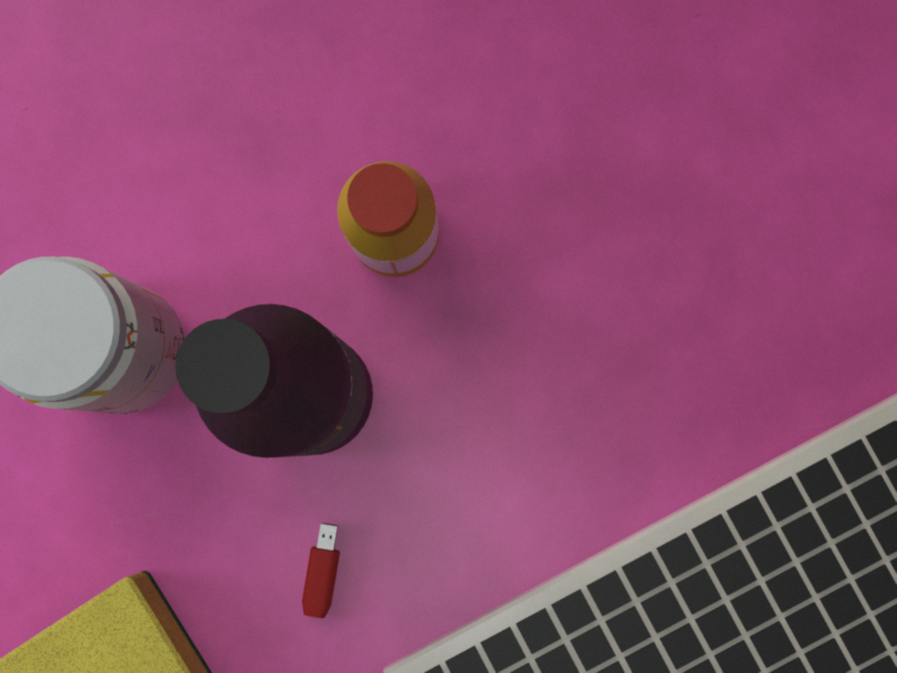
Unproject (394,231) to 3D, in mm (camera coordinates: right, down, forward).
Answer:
(-23, -45, 553)

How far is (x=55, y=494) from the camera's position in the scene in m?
0.636

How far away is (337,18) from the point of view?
65.3cm

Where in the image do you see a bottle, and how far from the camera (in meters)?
(274, 382), 0.422 meters

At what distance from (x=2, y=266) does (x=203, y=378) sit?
0.932ft

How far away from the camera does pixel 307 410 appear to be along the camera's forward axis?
18.75 inches

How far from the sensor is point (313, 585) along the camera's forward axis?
0.618m

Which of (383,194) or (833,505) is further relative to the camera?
(833,505)

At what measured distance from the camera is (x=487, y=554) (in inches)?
24.77

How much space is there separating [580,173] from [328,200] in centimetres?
12.7

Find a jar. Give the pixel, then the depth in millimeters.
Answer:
(84, 337), 522 millimeters

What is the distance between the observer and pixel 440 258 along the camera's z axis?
64.2cm

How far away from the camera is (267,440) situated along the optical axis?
480 millimetres

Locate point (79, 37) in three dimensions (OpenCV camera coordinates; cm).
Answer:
(-18.8, -15.3, 65.5)

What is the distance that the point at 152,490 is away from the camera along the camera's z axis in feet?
2.083

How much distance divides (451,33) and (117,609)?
32.5 cm

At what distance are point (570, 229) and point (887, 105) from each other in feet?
0.561

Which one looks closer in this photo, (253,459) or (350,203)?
(350,203)

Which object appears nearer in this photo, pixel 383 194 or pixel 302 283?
pixel 383 194
